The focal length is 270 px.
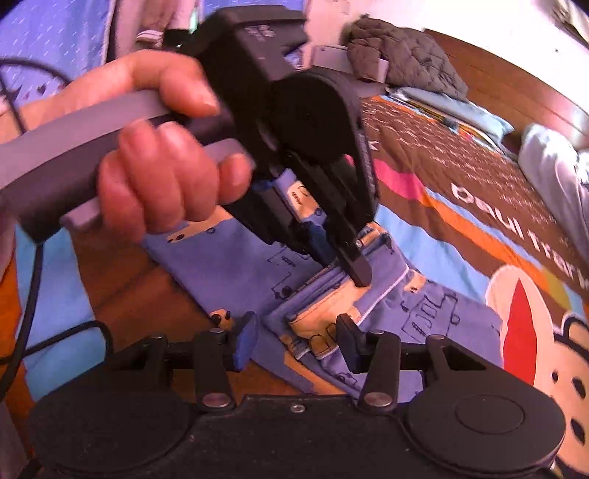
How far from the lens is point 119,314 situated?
0.475 ft

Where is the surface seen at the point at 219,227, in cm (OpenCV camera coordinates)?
(-6.6, -2.1, 22.2)

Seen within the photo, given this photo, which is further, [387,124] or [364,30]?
[364,30]

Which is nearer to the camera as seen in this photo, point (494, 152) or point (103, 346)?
point (103, 346)

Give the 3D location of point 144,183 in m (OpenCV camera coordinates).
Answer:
(-0.053, -0.024, 0.082)

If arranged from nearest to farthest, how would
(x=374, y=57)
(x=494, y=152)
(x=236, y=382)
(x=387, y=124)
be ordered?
(x=236, y=382), (x=387, y=124), (x=494, y=152), (x=374, y=57)

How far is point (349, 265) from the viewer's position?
16.9 centimetres

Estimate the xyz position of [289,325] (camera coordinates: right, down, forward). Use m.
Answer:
(-0.005, 0.043, 0.160)

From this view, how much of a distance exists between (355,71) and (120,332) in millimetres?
1440

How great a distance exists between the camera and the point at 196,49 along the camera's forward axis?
0.11 meters

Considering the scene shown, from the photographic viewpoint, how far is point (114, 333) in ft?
0.44

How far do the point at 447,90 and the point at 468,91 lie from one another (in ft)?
0.86

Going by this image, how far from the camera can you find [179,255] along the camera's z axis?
0.19m

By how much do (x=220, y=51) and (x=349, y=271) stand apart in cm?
15.0

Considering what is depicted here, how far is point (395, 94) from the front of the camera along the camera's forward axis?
1191 mm

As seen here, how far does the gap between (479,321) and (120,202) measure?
0.877ft

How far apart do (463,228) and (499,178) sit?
476mm

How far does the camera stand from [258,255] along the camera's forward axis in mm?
211

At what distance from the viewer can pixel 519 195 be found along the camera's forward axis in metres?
0.57

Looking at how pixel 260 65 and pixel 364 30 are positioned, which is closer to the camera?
pixel 260 65

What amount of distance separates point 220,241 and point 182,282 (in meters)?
0.05

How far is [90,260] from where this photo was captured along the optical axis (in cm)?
16.5

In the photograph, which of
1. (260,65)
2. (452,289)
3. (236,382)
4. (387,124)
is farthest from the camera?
(387,124)
